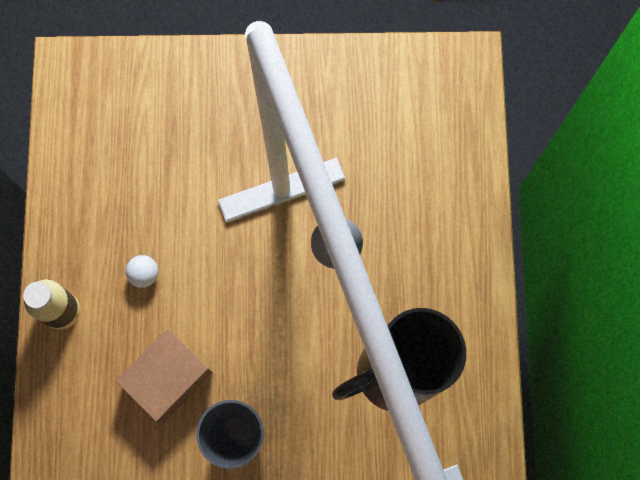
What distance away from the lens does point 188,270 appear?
4.168 ft

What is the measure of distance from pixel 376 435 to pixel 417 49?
0.50 m

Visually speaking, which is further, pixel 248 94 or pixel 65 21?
pixel 65 21

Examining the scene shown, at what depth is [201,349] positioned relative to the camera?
1.25m

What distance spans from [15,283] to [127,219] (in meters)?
0.83

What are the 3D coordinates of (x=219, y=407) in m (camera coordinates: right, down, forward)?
(-0.114, 0.189, 1.150)

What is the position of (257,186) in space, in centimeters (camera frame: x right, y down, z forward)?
(-7.9, -6.7, 128.4)

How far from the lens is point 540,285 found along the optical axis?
6.271 feet

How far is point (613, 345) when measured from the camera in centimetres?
143.7

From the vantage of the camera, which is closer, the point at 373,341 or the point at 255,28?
the point at 373,341

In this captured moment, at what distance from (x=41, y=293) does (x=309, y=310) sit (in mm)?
321

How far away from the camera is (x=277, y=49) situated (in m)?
0.83

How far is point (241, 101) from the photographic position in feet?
4.34

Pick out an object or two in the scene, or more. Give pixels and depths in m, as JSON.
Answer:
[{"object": "ball", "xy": [141, 271], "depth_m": 1.230}, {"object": "mug", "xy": [420, 355], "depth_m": 0.897}]

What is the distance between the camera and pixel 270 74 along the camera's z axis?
0.82 m

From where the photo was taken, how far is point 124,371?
1191 mm

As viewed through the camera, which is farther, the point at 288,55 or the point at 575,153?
the point at 575,153

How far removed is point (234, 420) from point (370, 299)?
19.69 inches
